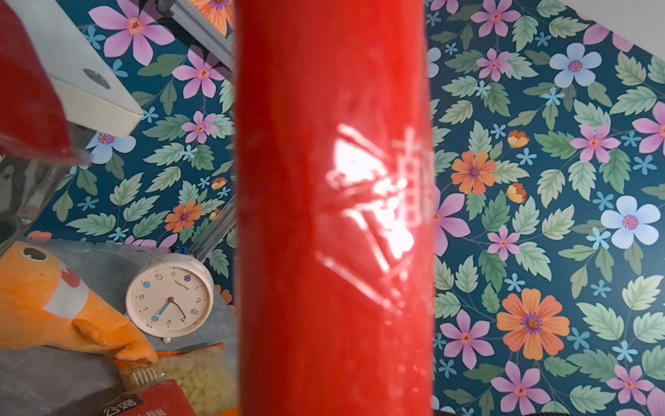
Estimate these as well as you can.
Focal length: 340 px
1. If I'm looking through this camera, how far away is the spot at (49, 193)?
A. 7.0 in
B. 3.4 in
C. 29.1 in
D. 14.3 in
A.
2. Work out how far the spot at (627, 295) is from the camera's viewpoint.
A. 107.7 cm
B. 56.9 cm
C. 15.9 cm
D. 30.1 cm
B.
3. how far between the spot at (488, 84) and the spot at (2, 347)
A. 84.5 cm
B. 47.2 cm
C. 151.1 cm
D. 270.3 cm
A.
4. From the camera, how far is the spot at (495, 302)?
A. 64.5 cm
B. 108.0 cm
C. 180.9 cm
A.
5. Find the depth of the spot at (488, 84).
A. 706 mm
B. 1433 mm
A.
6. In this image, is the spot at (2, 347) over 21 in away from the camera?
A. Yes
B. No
B.
